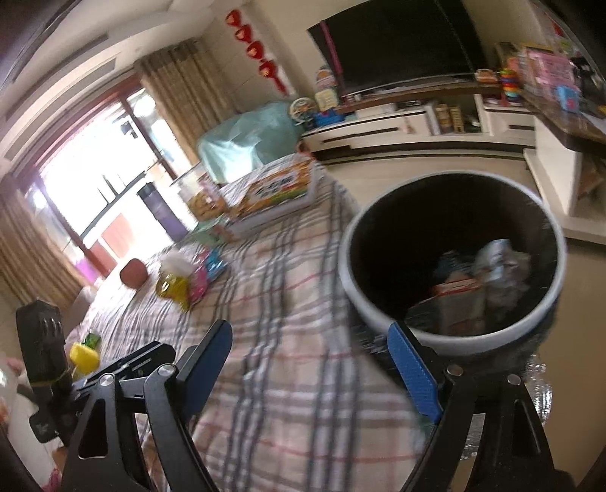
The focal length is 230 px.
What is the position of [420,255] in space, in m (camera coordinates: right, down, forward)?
(0.133, -0.005, 0.252)

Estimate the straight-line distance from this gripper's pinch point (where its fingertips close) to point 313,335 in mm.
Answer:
59

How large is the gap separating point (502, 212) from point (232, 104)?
9.932ft

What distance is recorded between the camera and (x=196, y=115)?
2.016m

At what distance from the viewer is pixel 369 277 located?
204 mm

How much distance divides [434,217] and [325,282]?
15.2 cm

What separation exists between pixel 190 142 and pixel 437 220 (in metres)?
2.612

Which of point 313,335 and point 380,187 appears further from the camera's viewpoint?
point 380,187

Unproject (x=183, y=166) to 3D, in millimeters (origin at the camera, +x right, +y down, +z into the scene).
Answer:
(-1413, -1056, 2232)

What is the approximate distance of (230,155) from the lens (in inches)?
75.03

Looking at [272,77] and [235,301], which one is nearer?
[235,301]

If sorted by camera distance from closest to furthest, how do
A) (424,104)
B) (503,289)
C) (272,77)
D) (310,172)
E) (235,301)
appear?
(503,289), (235,301), (310,172), (424,104), (272,77)

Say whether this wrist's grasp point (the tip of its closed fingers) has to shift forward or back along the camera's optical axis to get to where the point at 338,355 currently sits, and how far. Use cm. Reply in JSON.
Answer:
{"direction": "forward", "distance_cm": 2.8}

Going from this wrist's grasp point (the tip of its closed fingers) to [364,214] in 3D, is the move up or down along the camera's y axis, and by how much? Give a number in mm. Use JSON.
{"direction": "up", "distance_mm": 82}

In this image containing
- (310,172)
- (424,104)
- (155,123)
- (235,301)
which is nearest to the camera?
(235,301)

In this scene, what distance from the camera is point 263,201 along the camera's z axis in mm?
394

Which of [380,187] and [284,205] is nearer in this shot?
[284,205]

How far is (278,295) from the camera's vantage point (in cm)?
23.5

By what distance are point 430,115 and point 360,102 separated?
512mm

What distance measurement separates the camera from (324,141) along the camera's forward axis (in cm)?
178.6

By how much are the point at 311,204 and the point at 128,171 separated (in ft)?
12.295

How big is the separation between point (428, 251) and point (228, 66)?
117.68 inches

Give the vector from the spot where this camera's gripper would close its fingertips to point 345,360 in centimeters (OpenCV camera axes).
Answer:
(2.5, 3.4, 2.2)

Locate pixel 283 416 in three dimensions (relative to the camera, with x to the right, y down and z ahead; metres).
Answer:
(-0.018, 0.114, 0.140)

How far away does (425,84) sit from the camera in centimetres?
106.1

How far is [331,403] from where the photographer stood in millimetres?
132

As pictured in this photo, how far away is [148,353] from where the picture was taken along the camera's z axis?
0.143 metres
